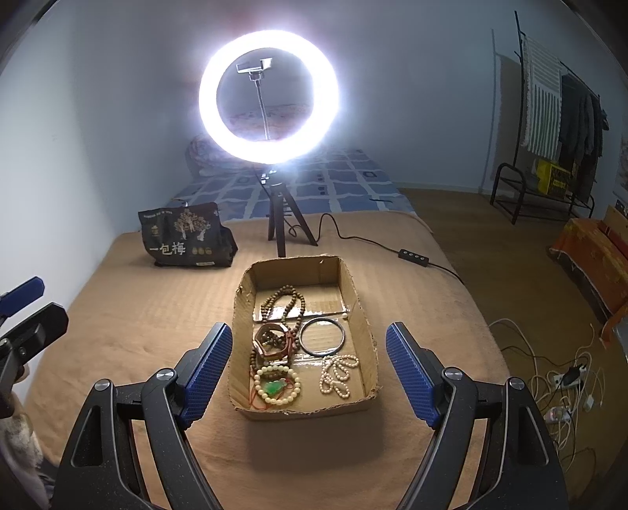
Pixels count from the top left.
distance camera to the point at (x=296, y=279) (inches): 18
3D dist the point at (x=409, y=316) to the point at (x=188, y=137) (inches): 53
depth to the point at (x=115, y=186) (inches): 24
the point at (x=195, y=307) ↔ the point at (x=375, y=459) distance (inches): 16
